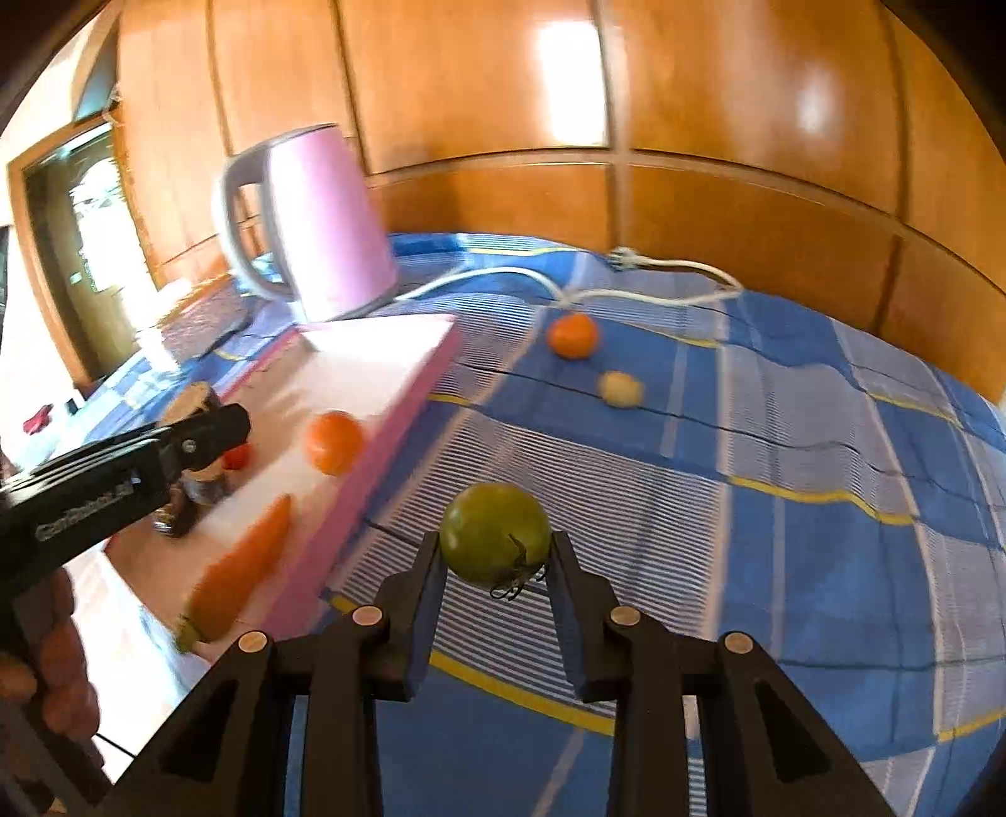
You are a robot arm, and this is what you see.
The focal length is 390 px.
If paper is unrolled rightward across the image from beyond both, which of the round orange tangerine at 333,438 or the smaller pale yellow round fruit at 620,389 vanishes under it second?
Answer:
the smaller pale yellow round fruit
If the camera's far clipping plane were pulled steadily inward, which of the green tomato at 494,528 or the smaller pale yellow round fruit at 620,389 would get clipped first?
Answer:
the smaller pale yellow round fruit
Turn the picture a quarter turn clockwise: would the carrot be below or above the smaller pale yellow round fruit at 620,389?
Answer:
above
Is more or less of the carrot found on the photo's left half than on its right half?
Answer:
more
